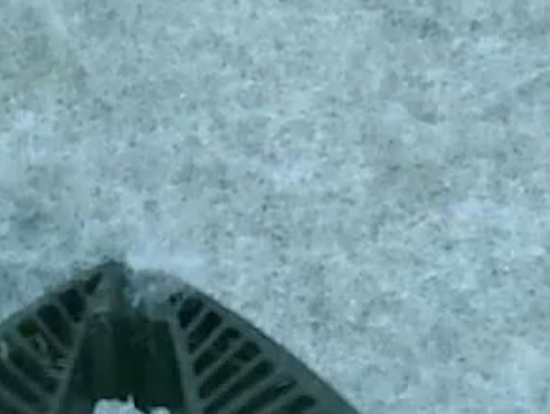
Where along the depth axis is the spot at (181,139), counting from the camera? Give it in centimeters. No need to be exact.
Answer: 15 cm.
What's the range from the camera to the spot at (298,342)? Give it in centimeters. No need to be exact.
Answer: 15 cm.
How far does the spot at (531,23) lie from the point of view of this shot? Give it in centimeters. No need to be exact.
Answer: 16 cm.
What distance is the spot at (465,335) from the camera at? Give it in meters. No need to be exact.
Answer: 0.15 m.
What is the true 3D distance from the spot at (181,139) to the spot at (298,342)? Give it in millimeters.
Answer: 41 mm.
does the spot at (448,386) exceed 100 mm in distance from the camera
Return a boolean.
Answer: True
